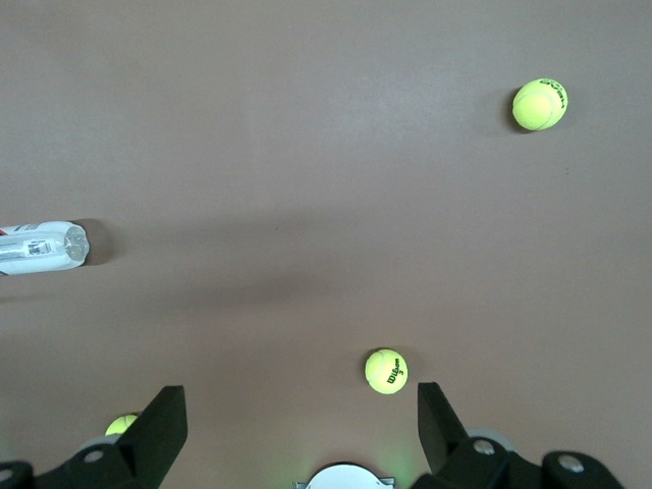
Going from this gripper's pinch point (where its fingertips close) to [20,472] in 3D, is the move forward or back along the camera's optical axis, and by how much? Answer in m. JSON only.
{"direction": "back", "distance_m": 0.067}

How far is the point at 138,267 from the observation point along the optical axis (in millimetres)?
645

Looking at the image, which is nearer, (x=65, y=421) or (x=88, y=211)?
(x=88, y=211)

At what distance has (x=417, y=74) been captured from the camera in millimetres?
566

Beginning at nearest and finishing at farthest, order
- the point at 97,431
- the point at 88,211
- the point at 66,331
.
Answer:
1. the point at 88,211
2. the point at 66,331
3. the point at 97,431

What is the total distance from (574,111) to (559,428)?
540mm

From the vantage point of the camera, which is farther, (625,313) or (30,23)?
(625,313)

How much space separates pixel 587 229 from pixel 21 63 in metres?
0.889

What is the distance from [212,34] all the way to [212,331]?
463 mm

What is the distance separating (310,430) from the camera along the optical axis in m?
0.710

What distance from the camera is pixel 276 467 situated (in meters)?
0.731

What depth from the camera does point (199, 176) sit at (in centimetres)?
60.8

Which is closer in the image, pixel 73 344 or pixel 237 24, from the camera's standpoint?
pixel 237 24

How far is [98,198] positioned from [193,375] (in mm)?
336

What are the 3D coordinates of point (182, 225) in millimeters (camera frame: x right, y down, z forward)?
(-232, -33, 627)

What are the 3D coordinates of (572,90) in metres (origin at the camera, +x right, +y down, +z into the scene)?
(0.353, -0.226, 0.566)

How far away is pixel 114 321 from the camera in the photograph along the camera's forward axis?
2.194 feet

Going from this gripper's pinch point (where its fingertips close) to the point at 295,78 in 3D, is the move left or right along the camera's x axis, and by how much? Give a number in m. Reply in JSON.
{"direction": "left", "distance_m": 0.036}

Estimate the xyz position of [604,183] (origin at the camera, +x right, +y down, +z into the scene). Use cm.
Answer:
(42.1, -9.5, 59.6)

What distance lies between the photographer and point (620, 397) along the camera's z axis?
680mm

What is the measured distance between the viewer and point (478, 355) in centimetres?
66.7

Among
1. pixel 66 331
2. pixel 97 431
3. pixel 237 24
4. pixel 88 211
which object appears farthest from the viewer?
pixel 97 431

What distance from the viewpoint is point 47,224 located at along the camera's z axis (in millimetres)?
587

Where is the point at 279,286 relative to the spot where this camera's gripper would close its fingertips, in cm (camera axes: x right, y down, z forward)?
(-6.9, 0.7, 48.3)

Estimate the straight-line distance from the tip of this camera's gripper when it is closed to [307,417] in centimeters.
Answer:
59.4

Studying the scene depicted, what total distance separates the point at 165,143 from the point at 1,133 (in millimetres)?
253

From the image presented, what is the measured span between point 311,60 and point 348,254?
11.55 inches
